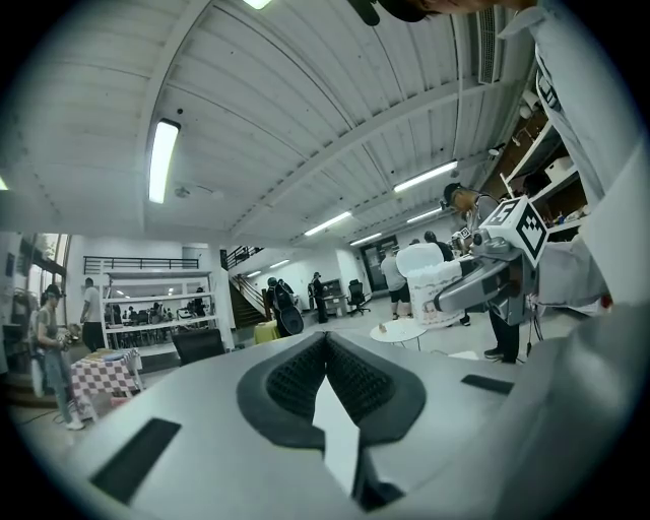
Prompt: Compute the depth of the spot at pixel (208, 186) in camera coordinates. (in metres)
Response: ~2.011 metres

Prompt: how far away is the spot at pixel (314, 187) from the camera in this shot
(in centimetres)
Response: ~287.3 centimetres

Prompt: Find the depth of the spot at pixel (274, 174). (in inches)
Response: ~89.0 inches

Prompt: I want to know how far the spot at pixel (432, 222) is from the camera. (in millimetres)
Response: ~4875 millimetres

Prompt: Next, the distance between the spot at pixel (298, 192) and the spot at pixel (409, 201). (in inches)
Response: ~138.7 inches

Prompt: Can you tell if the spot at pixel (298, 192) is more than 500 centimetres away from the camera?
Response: No

